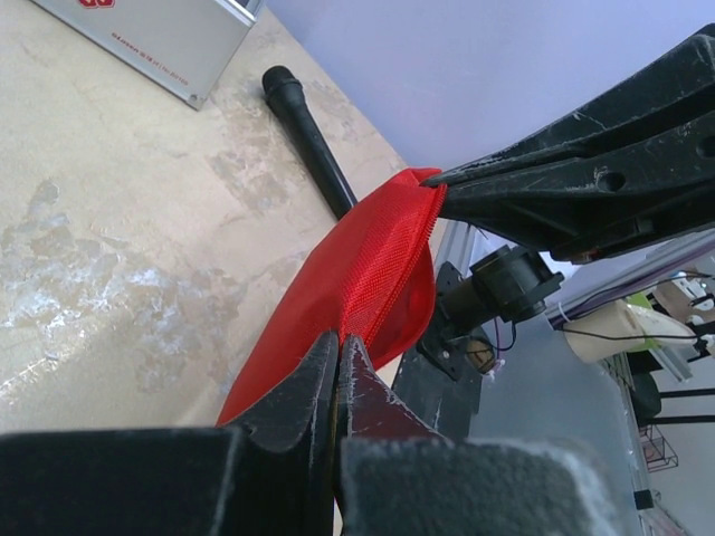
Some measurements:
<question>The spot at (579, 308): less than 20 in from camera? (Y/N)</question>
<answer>N</answer>
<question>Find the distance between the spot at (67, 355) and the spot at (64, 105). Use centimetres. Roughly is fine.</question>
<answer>about 22 cm</answer>
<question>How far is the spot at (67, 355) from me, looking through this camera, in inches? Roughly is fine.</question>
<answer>about 10 in</answer>
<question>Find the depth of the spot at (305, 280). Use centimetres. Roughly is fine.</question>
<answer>about 18 cm</answer>
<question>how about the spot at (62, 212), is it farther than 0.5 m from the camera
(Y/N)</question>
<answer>N</answer>
